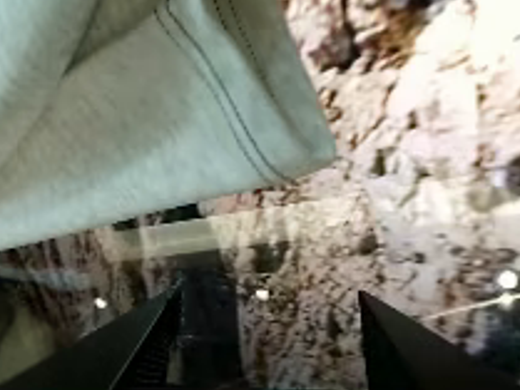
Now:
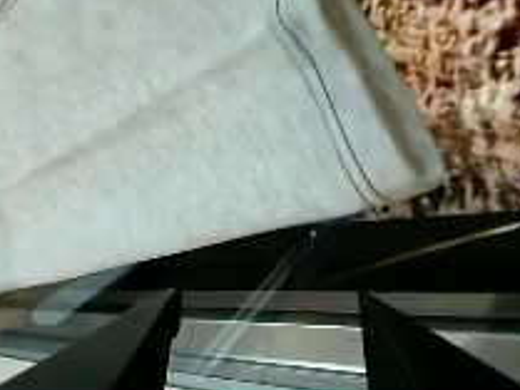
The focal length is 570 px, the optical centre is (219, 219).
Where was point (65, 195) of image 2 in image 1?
hidden
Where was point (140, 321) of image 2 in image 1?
on the gripper
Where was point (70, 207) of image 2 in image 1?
hidden
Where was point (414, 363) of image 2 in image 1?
on the gripper
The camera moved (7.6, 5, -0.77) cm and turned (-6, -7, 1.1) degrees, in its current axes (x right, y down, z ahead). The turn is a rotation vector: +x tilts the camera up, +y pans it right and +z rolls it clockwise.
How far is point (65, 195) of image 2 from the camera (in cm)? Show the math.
In image 1: hidden, so can't triangulate
Depth ≈ 30.4 cm
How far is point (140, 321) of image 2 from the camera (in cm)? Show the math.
In image 1: it moves with the camera, so can't triangulate
Depth ≈ 13.8 cm
